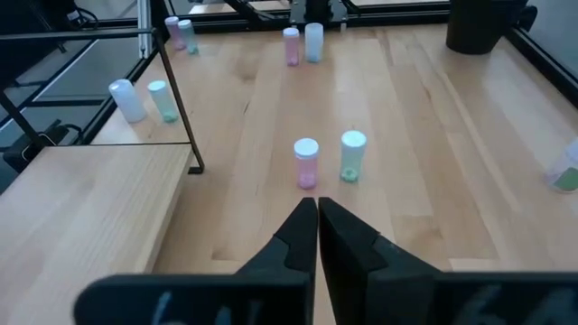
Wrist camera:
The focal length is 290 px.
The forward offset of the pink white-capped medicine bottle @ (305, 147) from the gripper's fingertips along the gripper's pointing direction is 20.5 centimetres.
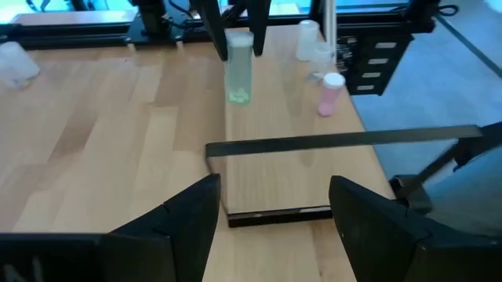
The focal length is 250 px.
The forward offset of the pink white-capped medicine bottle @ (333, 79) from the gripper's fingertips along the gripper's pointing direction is 24.9 centimetres.
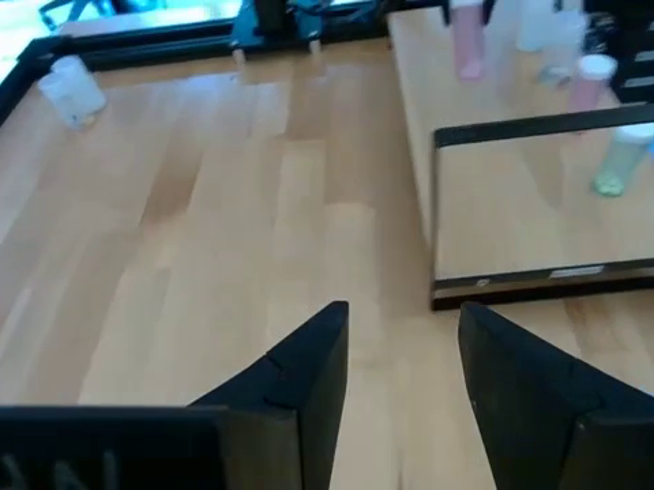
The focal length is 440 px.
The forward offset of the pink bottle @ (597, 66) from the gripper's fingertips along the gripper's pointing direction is 28.0 centimetres.
